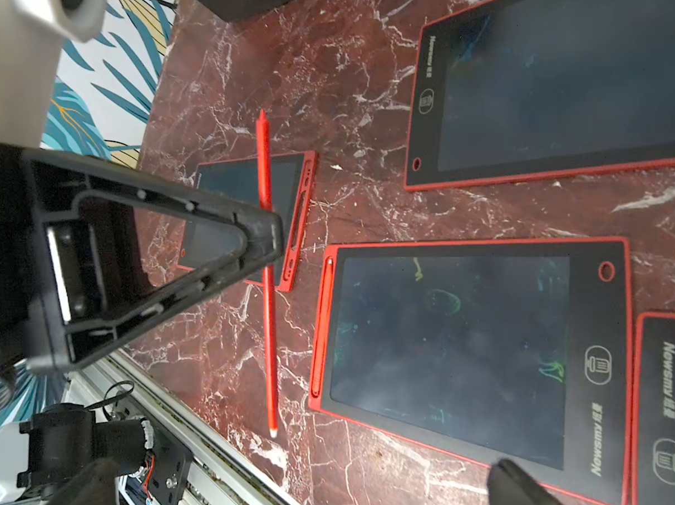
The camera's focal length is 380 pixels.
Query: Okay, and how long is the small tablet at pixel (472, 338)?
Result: about 8.8in
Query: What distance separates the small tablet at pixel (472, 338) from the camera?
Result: about 10.5in
